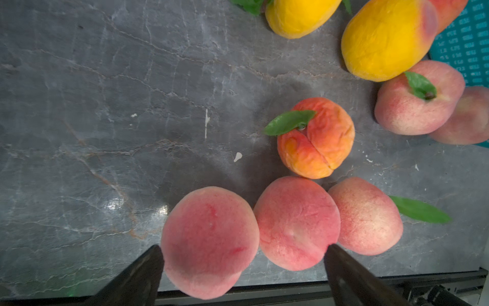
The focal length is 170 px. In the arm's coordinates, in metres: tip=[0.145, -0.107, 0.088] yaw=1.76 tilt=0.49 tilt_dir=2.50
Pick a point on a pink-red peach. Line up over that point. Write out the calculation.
Pink-red peach: at (211, 234)
Going straight down, the gripper lands at: (234, 236)
Error right in the image ~ -0.015 m
Error up in the image ~ 0.004 m
Image right, in the arm's axes = (cos(yaw), sin(yaw)) = (cos(1.76), sin(1.76)) = (-0.188, 0.982)
Image up, in the arm's axes = (-sin(yaw), cos(yaw)) = (-0.982, -0.188)
Move = error right * image right + error up * image up = -0.015 * (-0.188, 0.982) + 0.004 * (-0.982, -0.188) = (-0.001, -0.015) m
Goal = tip + move = (0.145, -0.107) + (-0.001, -0.015) = (0.144, -0.122) m
Distance to move = sqrt((-0.001)**2 + (-0.015)**2) = 0.015 m
Lined up before moving (within 0.02 m)? 0.015 < 0.02, so yes
